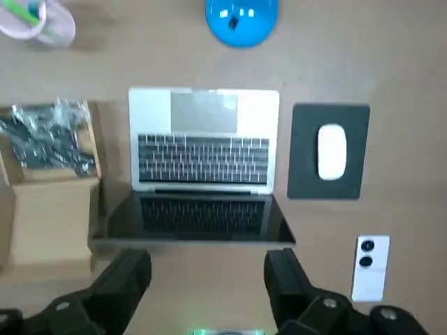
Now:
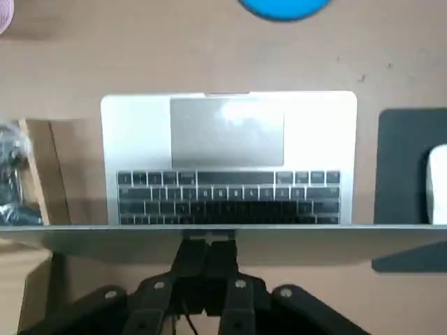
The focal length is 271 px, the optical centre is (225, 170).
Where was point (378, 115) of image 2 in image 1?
[292, 106]
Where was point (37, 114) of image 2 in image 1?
[89, 96]
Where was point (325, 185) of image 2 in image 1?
[260, 147]
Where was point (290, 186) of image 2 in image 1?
[240, 146]
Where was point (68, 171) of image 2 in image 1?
[106, 132]
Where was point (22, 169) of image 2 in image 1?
[77, 131]
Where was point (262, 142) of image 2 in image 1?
[224, 119]
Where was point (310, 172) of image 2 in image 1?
[252, 138]
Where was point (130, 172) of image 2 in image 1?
[145, 134]
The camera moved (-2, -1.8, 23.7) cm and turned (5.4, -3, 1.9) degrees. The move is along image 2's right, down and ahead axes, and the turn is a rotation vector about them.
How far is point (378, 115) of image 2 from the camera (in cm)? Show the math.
Same point in image 1: (292, 106)
Lens distortion: small
Corrected for the turn = (292, 106) rotated by (-5.4, 3, -1.9) degrees = (304, 129)
Parallax in x = 304 - 378 = -74 px
Pixels from centre = 304 - 225 = 79 px
Depth = (focal length * move right - pixels from centre * move ahead) / parallax = (271 * (-2) - 79 * 23.7) / (-74) = (-542 - 1872.3) / (-74) = -2414.3 / (-74) = 32.6 cm
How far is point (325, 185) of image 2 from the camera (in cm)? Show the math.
Same point in image 1: (260, 147)
Lens distortion: small
Corrected for the turn = (260, 147) rotated by (-5.4, 3, -1.9) degrees = (274, 171)
Parallax in x = 274 - 325 = -51 px
Pixels from centre = 274 - 225 = 49 px
Depth = (focal length * move right - pixels from centre * move ahead) / parallax = (271 * (-2) - 49 * 23.7) / (-51) = (-542 - 1161.3) / (-51) = -1703.3 / (-51) = 33.4 cm
